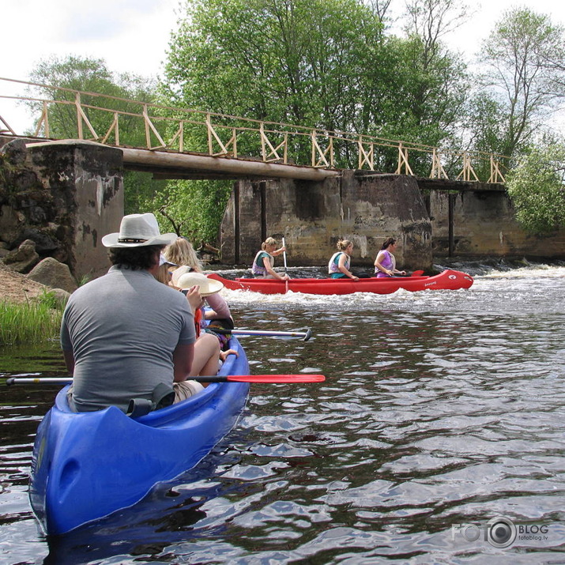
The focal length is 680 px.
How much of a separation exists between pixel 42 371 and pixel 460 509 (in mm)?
4438

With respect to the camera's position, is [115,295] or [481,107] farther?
[481,107]

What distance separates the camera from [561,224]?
2758cm

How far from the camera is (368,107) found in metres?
30.8

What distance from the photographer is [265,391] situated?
5.90 metres

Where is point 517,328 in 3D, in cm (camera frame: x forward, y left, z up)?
(922, -320, -62)

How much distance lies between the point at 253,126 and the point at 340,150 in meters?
4.58

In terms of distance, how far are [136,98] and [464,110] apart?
21.2m

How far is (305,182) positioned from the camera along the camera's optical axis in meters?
24.7

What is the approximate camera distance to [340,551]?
112 inches

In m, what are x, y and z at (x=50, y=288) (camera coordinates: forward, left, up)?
(11.24, 3.83, -0.10)

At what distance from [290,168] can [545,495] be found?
19574 millimetres

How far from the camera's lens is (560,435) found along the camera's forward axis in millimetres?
4316

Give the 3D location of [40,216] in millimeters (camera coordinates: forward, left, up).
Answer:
(13266, 4722, 1296)

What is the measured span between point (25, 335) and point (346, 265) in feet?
25.3

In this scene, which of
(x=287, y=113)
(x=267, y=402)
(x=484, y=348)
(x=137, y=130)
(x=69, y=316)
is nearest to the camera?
(x=69, y=316)

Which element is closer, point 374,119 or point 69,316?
point 69,316

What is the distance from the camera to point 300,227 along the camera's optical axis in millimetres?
24906

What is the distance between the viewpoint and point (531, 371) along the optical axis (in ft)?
20.4

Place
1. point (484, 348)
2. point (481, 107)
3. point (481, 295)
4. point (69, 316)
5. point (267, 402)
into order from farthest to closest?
1. point (481, 107)
2. point (481, 295)
3. point (484, 348)
4. point (267, 402)
5. point (69, 316)

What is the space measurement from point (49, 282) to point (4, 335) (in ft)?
12.0

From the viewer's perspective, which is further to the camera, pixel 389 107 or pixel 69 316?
pixel 389 107

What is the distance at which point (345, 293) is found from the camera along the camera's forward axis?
14.3 meters
